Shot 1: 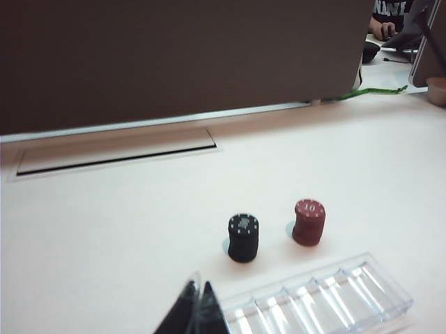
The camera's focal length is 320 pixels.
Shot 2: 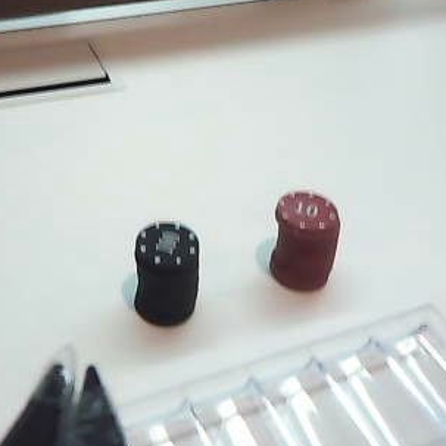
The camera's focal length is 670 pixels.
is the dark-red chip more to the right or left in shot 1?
right

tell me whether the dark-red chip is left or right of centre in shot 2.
right

